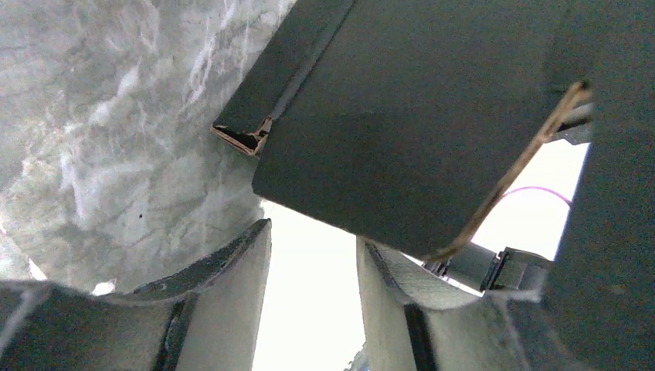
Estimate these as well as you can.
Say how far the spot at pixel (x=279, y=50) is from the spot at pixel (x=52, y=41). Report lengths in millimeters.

64mm

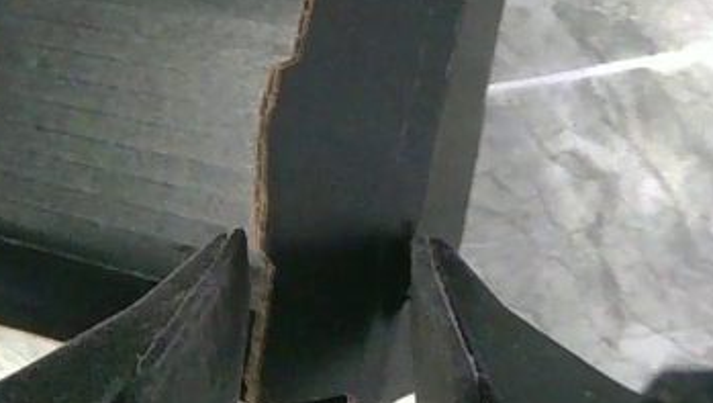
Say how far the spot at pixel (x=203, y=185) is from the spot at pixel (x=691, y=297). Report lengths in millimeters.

119mm

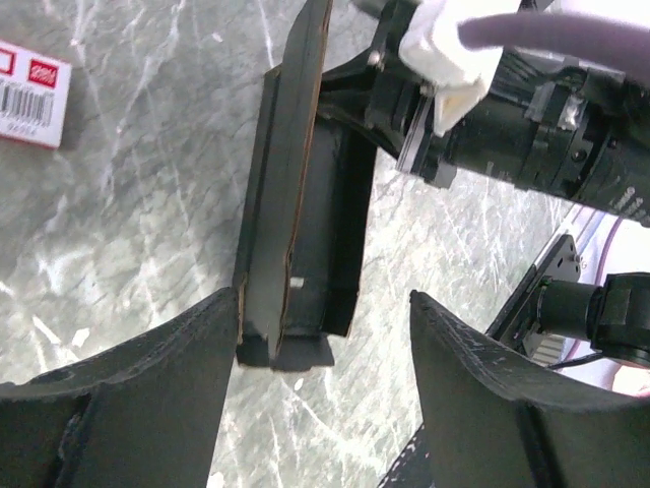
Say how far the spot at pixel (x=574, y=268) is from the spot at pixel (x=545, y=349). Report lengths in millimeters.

117mm

